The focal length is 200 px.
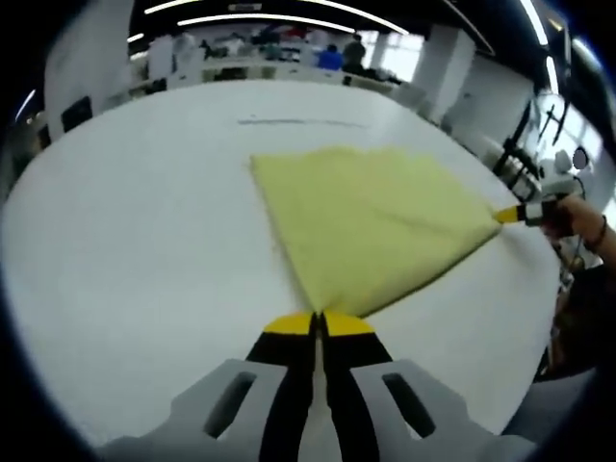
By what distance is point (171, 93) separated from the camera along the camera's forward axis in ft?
1.70

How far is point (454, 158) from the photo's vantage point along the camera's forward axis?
0.44 meters

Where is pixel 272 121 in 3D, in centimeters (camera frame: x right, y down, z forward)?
(-8.1, -19.7, 34.7)

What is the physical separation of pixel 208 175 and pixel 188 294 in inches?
5.70

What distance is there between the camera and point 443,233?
19.2 centimetres

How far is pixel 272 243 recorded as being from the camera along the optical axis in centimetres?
16.4

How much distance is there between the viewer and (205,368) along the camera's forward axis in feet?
0.30

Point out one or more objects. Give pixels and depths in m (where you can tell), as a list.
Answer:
- broad white bench (125, 249)
- yellow garment (370, 227): 0.179 m

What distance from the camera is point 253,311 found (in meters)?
0.12

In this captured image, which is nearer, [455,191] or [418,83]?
[455,191]

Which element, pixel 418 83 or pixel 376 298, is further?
pixel 418 83

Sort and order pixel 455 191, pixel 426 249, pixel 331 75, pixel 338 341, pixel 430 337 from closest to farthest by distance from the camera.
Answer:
pixel 338 341 → pixel 430 337 → pixel 426 249 → pixel 455 191 → pixel 331 75

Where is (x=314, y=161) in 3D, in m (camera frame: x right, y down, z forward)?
(-0.002, -0.082, 0.252)

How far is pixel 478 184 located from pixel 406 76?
5095 millimetres

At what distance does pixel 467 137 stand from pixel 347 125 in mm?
4524

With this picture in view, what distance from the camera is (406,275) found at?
15.0 cm

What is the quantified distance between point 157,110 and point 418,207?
0.68m

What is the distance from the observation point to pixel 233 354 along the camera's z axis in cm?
10.1
